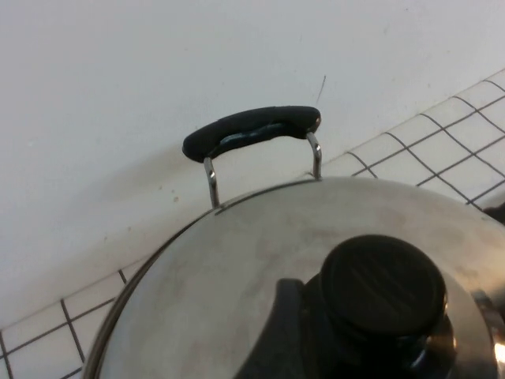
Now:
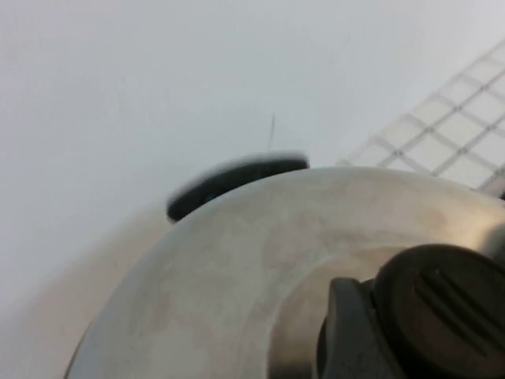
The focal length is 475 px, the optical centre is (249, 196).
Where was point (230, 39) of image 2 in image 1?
out of view
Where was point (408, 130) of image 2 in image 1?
[457, 105]
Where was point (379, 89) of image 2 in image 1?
[434, 57]
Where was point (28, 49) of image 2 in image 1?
out of view
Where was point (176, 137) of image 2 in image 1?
[231, 74]
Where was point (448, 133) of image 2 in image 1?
[498, 114]
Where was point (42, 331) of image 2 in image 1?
[89, 238]
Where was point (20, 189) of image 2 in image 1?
[87, 100]
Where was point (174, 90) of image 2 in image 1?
[236, 27]
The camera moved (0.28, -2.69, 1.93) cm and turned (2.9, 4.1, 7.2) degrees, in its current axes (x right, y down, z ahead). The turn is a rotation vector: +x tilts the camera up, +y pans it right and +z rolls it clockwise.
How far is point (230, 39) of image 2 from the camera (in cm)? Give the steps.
In image 1: out of view, so can't triangulate
Estimated depth ≈ 32.5 cm
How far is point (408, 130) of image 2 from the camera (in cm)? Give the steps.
In image 1: (457, 105)
Lens distortion: small
With the camera's turn undone = (457, 105) rotated by (-2.9, -4.1, -7.2) degrees = (405, 110)
Parallax in y = 110 - 130 = -20 px
Pixels from centre = 110 - 196 = -86 px
Depth = (focal length · move down - pixels from centre · move ahead) / parallax = (475 · (-2.69) - (-86) · 1.93) / (-20) = (-1277.75 - (-165.98)) / (-20) = -1111.77 / (-20) = 55.6 cm
